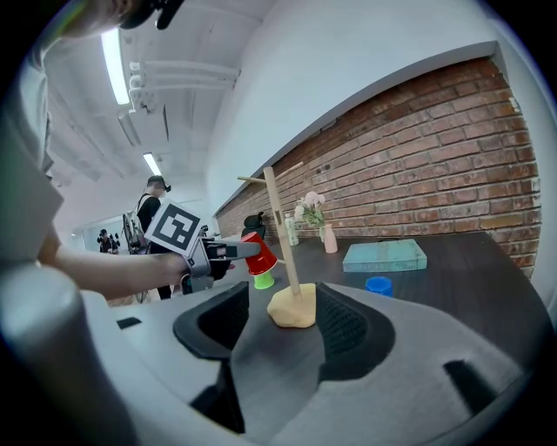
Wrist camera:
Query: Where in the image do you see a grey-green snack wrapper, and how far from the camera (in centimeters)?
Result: I can't see the grey-green snack wrapper here.
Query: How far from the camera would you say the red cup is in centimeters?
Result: From the lens, the red cup is about 25.9 cm away.
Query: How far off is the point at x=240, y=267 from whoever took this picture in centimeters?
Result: The z-distance from the camera to the point at x=240, y=267 is 66.8 cm.
